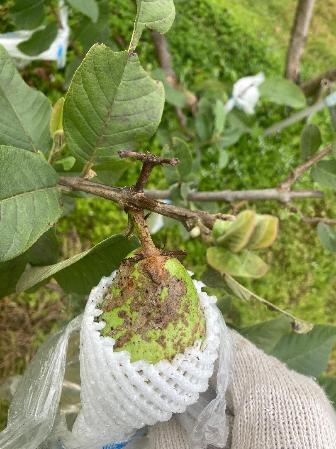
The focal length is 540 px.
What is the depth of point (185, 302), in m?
0.323
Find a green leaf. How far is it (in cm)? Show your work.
Location: (83, 266)
Edge pixels: (16, 290), (138, 245)
Apparent size = sqrt((138 - 16)^2 + (290 - 245)^2) = 130 px
Real size ≈ 8.7 cm
Distance = focal length * real size / apparent size = 540 * 8.7 / 130 = 36.1 cm
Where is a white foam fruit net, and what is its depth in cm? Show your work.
Location: (140, 379)
Edge pixels: (82, 402), (219, 336)
Apparent size = sqrt((219 - 82)^2 + (402 - 336)^2) = 152 px
Real size ≈ 9.1 cm
Distance = focal length * real size / apparent size = 540 * 9.1 / 152 = 32.3 cm
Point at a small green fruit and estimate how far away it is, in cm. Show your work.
Location: (152, 309)
Edge pixels: (135, 250), (161, 359)
Apparent size = sqrt((161 - 135)^2 + (359 - 250)^2) = 112 px
Real size ≈ 6.5 cm
Distance = focal length * real size / apparent size = 540 * 6.5 / 112 = 31.3 cm
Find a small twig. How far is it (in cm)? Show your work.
Location: (239, 195)
Edge pixels: (146, 195), (324, 195)
Apparent size = 324 - 146 = 178 px
Real size ≈ 16.2 cm
Distance = focal length * real size / apparent size = 540 * 16.2 / 178 = 49.1 cm
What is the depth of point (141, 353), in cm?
31.2
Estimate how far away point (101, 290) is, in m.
0.342
